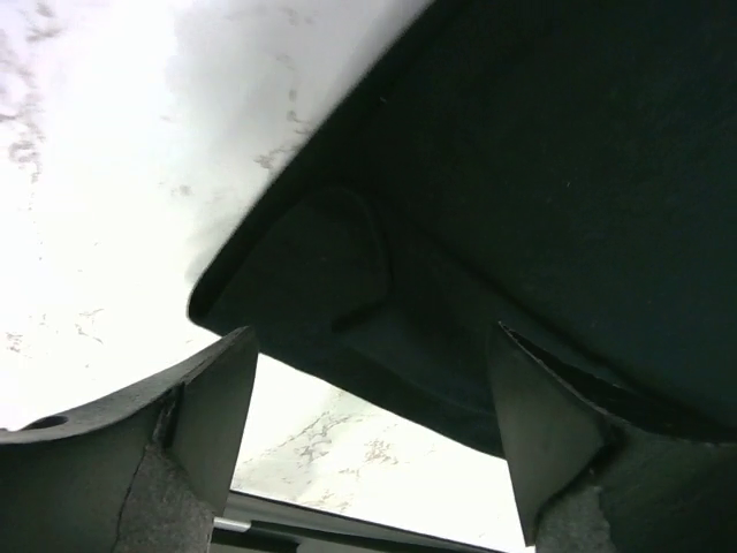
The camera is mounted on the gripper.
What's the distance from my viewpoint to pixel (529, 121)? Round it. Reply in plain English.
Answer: The z-distance from the camera to pixel (529, 121) is 16 cm.
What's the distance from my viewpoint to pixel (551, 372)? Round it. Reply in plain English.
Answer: The z-distance from the camera to pixel (551, 372) is 10 cm.
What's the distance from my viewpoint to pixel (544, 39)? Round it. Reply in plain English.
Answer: The z-distance from the camera to pixel (544, 39) is 15 cm.
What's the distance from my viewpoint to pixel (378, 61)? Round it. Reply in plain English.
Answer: The z-distance from the camera to pixel (378, 61) is 14 cm.
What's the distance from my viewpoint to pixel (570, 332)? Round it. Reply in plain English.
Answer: The z-distance from the camera to pixel (570, 332) is 24 cm.
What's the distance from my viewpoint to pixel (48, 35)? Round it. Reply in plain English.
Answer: The z-distance from the camera to pixel (48, 35) is 12 cm.
